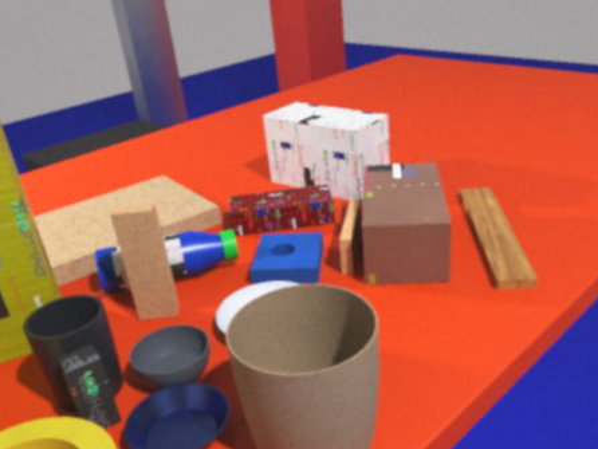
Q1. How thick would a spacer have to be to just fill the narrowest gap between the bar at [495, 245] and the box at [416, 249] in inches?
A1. 1.3 inches

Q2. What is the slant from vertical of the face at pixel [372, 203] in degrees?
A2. 90°

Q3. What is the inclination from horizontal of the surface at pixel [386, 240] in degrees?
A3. 90°

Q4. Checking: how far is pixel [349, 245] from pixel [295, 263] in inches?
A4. 2.1 inches

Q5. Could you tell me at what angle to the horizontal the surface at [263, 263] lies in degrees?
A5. 2°

